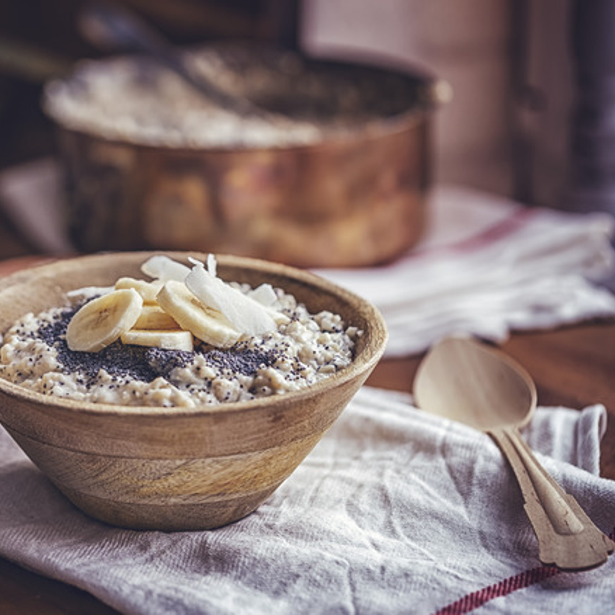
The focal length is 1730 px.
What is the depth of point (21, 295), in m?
0.658
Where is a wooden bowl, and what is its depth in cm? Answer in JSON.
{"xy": [159, 438], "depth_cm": 56.1}
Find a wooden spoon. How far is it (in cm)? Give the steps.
Position in the image: (499, 414)
Edge pixels: (442, 341), (594, 566)
Apparent span = √((594 - 442)² + (566 - 341)²) = 272 px
Actual span ≈ 10.7 cm
Distance from the camera = focal length · actual span / apparent span = 1730 · 10.7 / 272 = 68.1 cm
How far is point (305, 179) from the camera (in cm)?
80.3
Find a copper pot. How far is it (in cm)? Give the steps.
Position in the image: (267, 183)
Edge pixels: (70, 202), (430, 155)
Apparent span = √((430 - 70)² + (202 - 155)²) = 363 px
Actual span ≈ 17.2 cm
Distance from the camera = focal length · actual span / apparent span = 1730 · 17.2 / 363 = 82.0 cm
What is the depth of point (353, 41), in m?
0.999
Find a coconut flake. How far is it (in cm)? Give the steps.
Position in the image: (230, 302)
Edge pixels: (190, 274), (274, 330)
Apparent span = √((274 - 190)² + (330 - 274)²) = 101 px
Actual span ≈ 3.5 cm
Distance from the camera = focal length · actual span / apparent span = 1730 · 3.5 / 101 = 60.0 cm
